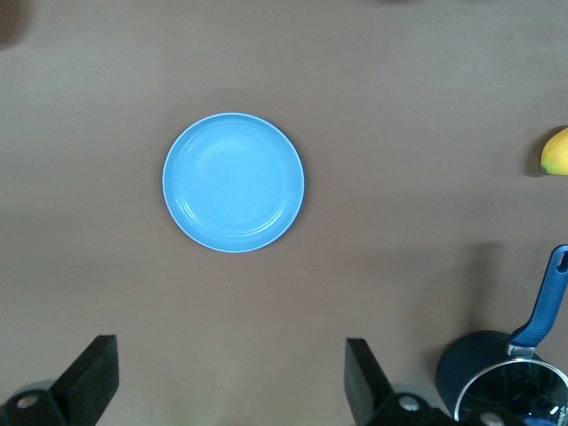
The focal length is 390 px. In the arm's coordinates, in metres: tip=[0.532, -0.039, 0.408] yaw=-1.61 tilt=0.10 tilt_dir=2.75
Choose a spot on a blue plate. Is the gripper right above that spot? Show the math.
Blue plate: at (232, 174)
Spot straight below the gripper: (259, 189)
Gap right in the image ≈ -0.039 m
Gap up in the image ≈ 0.022 m
Image right, in the arm's axes = (cos(yaw), sin(yaw)) = (cos(-1.61), sin(-1.61)) = (-0.039, -0.999)
Image up, in the arm's axes = (-sin(yaw), cos(yaw)) = (0.999, -0.039)
Move = gap right * image right + gap up * image up = -0.039 * (-0.039, -0.999) + 0.022 * (0.999, -0.039) = (0.023, 0.038) m
Goal = tip + move = (0.532, -0.039) + (0.023, 0.038) = (0.555, -0.001) m
Length of the move = sqrt(0.023^2 + 0.038^2) = 0.044 m
Lined up (within 0.02 m)? 0.044 >= 0.02, so no
